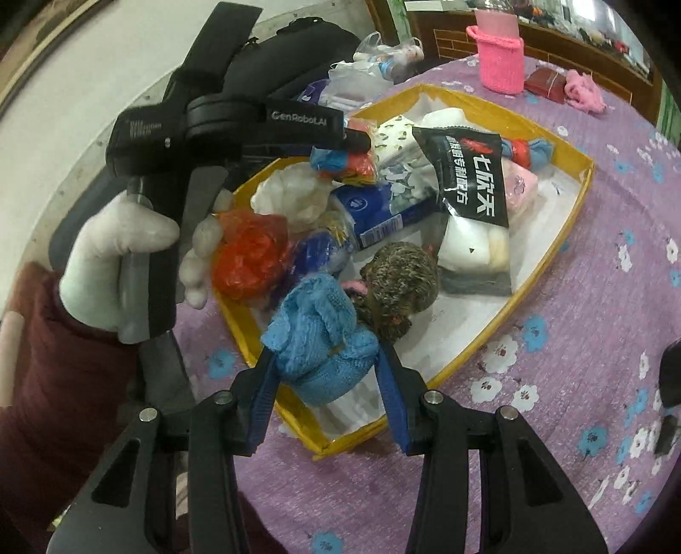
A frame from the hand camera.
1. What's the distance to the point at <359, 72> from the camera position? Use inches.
27.3 inches
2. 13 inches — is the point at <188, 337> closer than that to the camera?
yep
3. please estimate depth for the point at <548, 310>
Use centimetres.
12.4 centimetres
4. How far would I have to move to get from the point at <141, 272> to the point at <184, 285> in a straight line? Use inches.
1.2 inches
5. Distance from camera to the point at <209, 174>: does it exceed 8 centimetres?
yep
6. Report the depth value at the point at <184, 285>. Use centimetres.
13.9 centimetres
